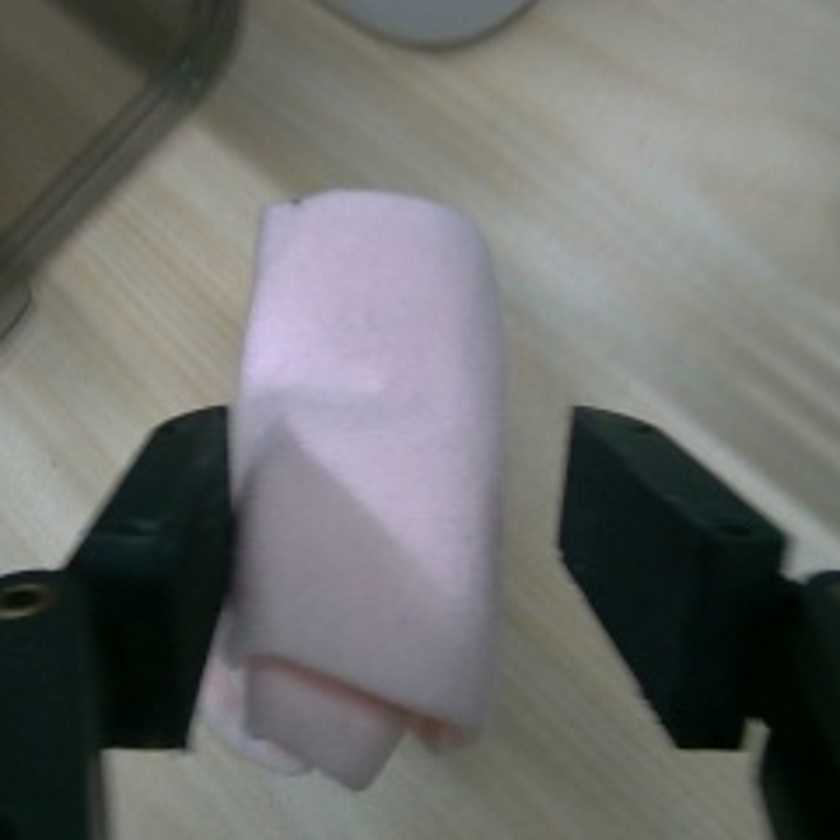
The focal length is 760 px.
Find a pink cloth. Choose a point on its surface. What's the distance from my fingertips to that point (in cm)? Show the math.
Where the fingertips would meet: pixel (394, 463), depth ≈ 11.2 cm
Pink cloth: pixel (355, 656), depth ≈ 9.1 cm
Forward = object depth − fingertip depth = 9.1 − 11.2 = -2.1 cm
Right of the fingertips ≈ -0.6 cm
Down from the fingertips ≈ 2.2 cm
Straight-line distance = √(forward² + right² + down²) = √((-2.1)² + (-0.6)² + 2.2²) = 3.1 cm
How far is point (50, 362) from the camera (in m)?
0.183
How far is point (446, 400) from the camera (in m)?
0.103
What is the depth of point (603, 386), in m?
0.157
